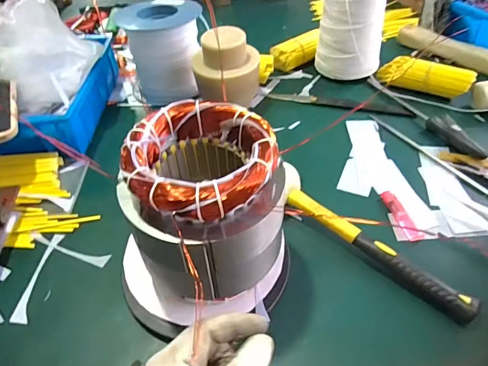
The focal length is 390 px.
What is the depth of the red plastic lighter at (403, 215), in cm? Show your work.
Edges: (380, 193), (417, 241)
True size ≈ 7.8 cm
Apparent size = √((417 − 380)² + (241 − 193)²) = 61 px
Depth = focal length × true size ÷ apparent size = 390 × 7.8 ÷ 61 = 49.9 cm
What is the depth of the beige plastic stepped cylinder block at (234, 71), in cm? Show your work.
Edges: (230, 25), (230, 102)
True size ≈ 12.8 cm
Apparent size = 102 − 25 = 77 px
Depth = focal length × true size ÷ apparent size = 390 × 12.8 ÷ 77 = 64.8 cm
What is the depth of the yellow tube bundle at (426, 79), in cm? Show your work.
Edges: (380, 67), (470, 87)
True size ≈ 16.0 cm
Apparent size = √((470 − 380)² + (87 − 67)²) = 92 px
Depth = focal length × true size ÷ apparent size = 390 × 16.0 ÷ 92 = 67.8 cm
